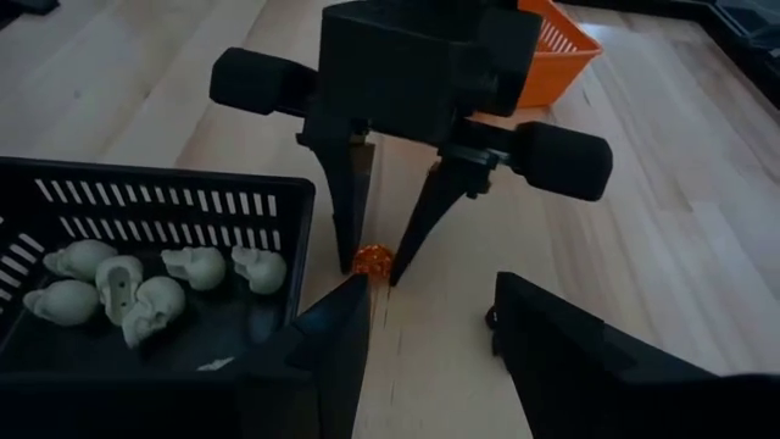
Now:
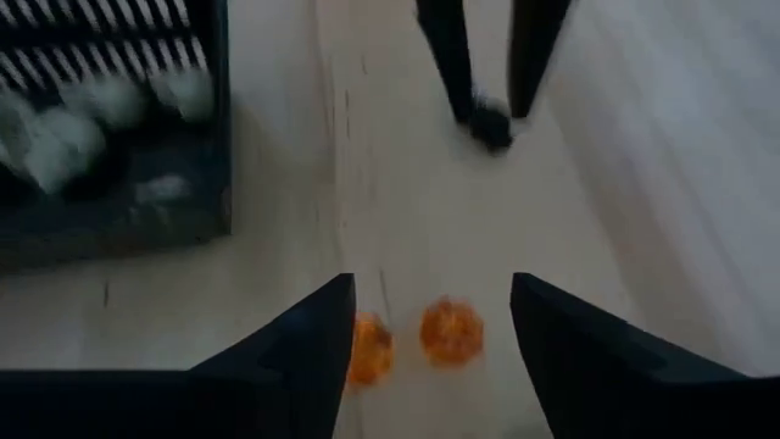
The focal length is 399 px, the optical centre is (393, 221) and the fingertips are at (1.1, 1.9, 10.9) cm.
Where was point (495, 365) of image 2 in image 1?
out of view
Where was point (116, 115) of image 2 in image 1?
[200, 281]
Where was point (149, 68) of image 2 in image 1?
[235, 245]
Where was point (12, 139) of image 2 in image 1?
[117, 291]
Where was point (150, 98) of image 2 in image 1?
[229, 266]
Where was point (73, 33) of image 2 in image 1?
[186, 215]
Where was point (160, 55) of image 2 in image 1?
[246, 238]
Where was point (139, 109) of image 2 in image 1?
[219, 276]
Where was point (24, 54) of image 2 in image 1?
[147, 224]
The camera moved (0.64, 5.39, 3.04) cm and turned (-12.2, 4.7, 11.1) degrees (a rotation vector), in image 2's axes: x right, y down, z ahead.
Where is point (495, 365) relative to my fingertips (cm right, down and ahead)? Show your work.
In image 1: out of view, so can't triangulate
Estimated depth ~ 14.2 cm
Right of the camera = (x - centre x) * depth / focal length = (495 - 393) * 14.2 / 399 = 3.6 cm
Down from the camera = (y - centre y) * depth / focal length = (365 - 221) * 14.2 / 399 = 5.1 cm
From the fingertips = (right, down, depth) - fingertips = (3.6, 5.1, 14.2) - (1.1, 1.9, 10.9) = (2.5, 3.2, 3.3) cm
Would the fingertips close on that exact spot? no
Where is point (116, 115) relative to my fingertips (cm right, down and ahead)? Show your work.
In image 1: (200, 281)
Lens distortion: small
Corrected for the turn = (200, 281) rotated by (12.2, -4.7, -11.1) degrees = (170, 237)
Shift in y = 237 - 115 = 122 px
Pixels from centre = 237 - 221 = 16 px
Depth = (focal length * move down - pixels from centre * move ahead) / shift = (399 * 5.39 - 16 * 3.04) / 122 = (2150.61 - 48.64) / 122 = 2101.97 / 122 = 17.2 cm
Right of the camera ~ -12.1 cm
Down from the camera ~ -4.6 cm
From the fingertips = (right, down, depth) - fingertips = (-12.1, -4.6, 17.2) - (1.1, 1.9, 10.9) = (-13.2, -6.5, 6.3) cm
Would the fingertips close on that exact spot? no
